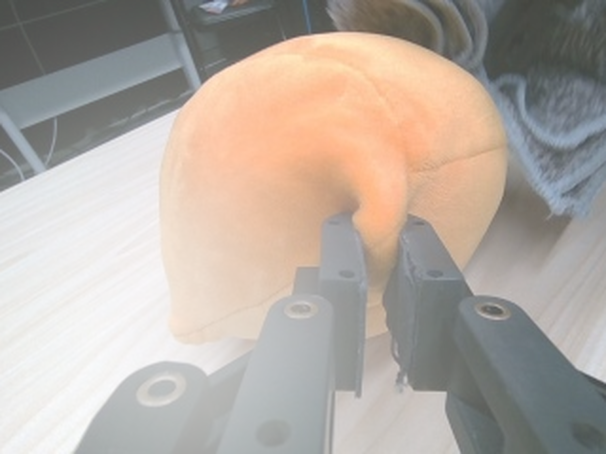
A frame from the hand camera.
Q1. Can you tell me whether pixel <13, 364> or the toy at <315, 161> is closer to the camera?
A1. The toy at <315, 161>

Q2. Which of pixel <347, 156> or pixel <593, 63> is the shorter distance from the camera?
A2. Pixel <347, 156>

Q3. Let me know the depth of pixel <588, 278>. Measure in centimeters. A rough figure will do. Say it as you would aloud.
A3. Seventeen centimetres

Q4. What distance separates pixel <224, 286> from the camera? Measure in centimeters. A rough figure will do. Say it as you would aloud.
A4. Thirteen centimetres

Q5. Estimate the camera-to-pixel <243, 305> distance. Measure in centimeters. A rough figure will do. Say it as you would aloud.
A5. Thirteen centimetres

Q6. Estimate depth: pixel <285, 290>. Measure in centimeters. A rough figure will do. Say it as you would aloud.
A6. Twelve centimetres

